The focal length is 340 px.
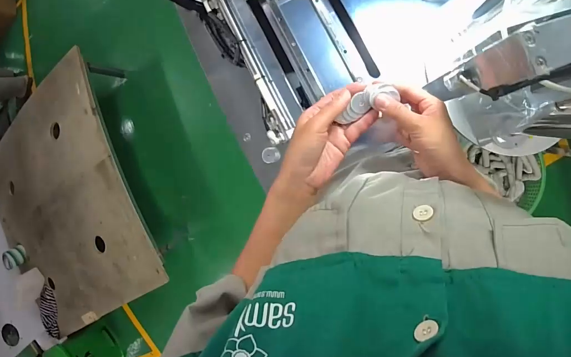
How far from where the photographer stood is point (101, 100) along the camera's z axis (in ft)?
6.061

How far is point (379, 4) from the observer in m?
0.601

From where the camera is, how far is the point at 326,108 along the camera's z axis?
0.385m

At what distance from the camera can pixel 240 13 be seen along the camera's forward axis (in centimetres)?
64.0

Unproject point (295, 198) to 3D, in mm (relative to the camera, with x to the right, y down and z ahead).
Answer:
(11, 22, 385)

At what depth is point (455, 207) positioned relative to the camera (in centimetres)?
23.3

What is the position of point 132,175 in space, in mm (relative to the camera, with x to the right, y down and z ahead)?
(-813, -38, 1672)

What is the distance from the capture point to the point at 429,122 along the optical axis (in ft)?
1.161

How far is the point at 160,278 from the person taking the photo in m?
1.248

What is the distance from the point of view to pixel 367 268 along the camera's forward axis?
207mm

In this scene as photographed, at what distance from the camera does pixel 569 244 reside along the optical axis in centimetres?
19.1
